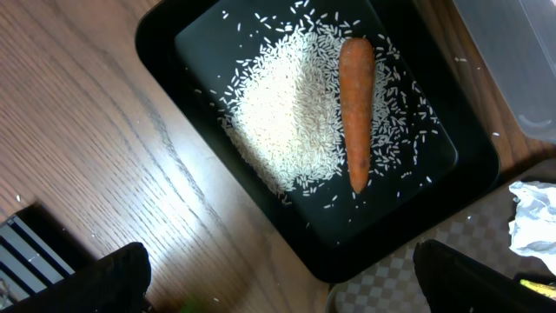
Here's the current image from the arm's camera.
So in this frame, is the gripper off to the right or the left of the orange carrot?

Left.

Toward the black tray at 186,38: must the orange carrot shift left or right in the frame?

Left.

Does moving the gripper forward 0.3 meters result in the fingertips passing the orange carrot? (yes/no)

Yes.

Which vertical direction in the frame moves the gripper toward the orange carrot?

Up.

